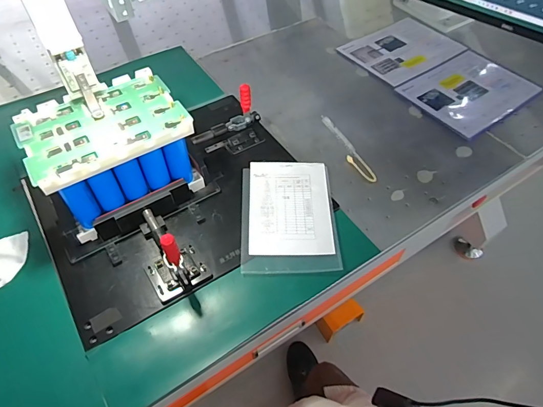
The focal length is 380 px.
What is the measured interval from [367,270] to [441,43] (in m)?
0.680

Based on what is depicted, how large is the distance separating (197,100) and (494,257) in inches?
49.48

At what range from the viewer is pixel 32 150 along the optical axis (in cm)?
55.9

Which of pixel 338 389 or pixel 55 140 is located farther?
pixel 338 389

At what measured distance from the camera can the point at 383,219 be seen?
69.8cm

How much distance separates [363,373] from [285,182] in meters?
0.859

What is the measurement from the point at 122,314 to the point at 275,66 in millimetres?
685

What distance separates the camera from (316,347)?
49.89 inches

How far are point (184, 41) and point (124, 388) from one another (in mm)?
881

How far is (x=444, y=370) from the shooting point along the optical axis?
51.91 inches

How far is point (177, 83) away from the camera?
3.017ft

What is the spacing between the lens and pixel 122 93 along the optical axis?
644 millimetres

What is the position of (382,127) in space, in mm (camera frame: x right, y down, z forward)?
(245, -167, 844)

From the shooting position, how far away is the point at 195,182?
682 mm

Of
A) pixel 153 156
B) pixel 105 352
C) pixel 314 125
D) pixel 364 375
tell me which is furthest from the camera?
pixel 364 375

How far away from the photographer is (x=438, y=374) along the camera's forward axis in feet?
4.309

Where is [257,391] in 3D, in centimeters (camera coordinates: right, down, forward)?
(-4.5, 58.6, 117.9)

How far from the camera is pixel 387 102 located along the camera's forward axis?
88.7cm

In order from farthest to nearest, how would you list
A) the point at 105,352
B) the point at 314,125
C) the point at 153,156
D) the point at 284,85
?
the point at 284,85 → the point at 314,125 → the point at 153,156 → the point at 105,352

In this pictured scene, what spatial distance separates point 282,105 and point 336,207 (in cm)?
30.2

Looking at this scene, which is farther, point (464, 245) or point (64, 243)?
point (464, 245)

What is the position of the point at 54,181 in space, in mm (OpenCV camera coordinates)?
(-303, -31, 521)

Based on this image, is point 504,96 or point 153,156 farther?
point 504,96
